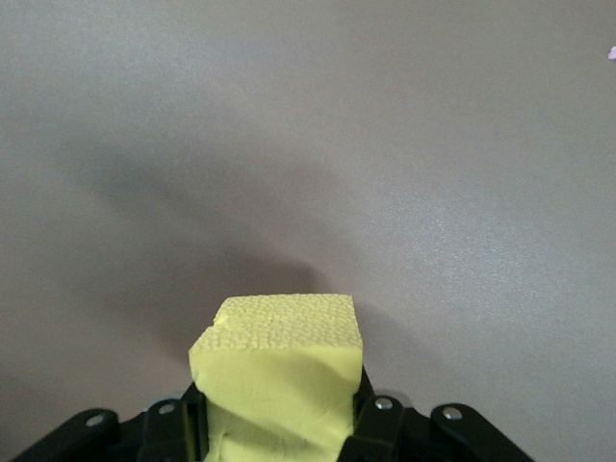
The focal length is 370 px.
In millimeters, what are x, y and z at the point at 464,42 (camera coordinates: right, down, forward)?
(82, -101, 196)

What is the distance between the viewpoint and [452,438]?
0.097 m

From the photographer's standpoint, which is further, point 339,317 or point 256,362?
point 339,317

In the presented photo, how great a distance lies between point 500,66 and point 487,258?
0.337 ft

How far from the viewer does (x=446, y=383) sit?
0.692 feet

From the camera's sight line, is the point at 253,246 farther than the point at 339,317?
Yes

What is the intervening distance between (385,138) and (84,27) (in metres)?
0.176

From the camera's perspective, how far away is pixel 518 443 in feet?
0.695

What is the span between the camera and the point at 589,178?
199 mm

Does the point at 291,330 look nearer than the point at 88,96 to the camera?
Yes

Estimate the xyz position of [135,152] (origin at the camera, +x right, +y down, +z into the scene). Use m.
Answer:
(-0.098, -0.045, 0.208)

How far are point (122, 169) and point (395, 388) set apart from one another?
0.198 m

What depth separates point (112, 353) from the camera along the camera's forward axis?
0.218m

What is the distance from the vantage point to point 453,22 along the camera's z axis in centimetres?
19.5

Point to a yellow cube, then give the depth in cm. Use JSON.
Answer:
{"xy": [280, 376], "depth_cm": 11.6}

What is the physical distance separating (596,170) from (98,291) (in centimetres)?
28.6

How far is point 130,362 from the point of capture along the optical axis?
218mm

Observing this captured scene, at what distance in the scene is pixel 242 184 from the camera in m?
0.207
